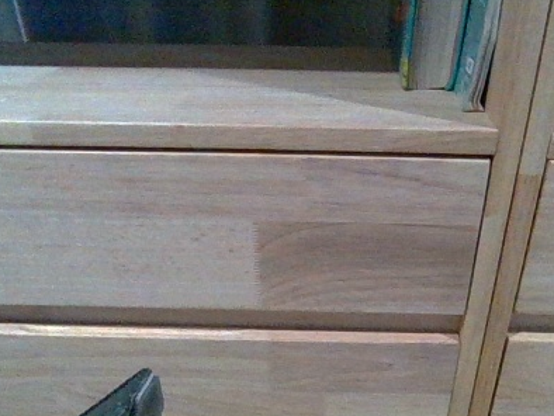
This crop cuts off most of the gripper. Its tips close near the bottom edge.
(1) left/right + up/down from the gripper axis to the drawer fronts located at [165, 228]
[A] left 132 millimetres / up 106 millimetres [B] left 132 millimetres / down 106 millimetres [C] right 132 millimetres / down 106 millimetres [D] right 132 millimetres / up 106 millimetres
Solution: [B] left 132 millimetres / down 106 millimetres
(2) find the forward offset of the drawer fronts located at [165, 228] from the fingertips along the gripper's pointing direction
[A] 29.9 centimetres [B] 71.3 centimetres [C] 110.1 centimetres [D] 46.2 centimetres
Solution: [A] 29.9 centimetres
